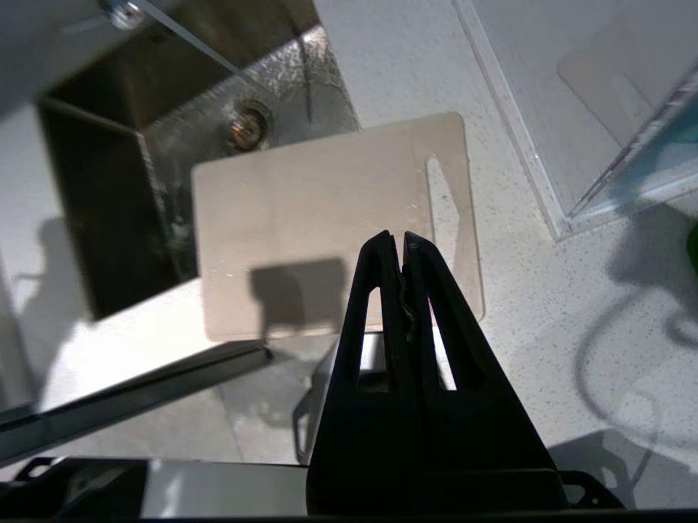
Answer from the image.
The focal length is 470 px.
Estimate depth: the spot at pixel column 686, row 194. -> 0.472 metres.
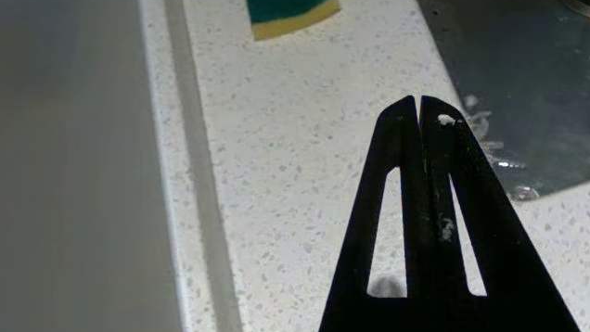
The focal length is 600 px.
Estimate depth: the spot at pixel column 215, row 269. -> 0.317 metres.
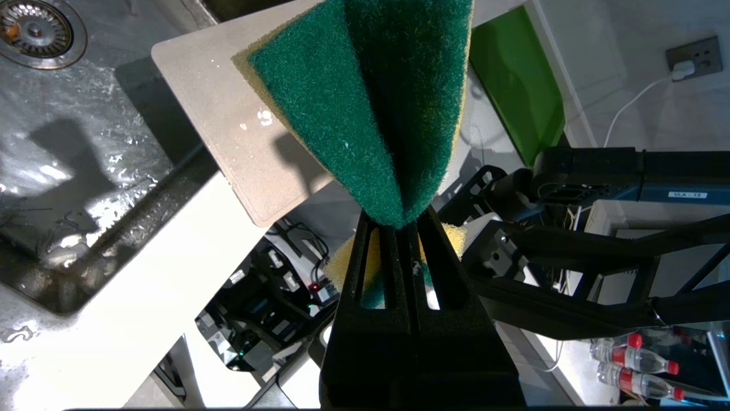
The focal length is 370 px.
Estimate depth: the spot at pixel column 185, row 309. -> 0.434 metres.
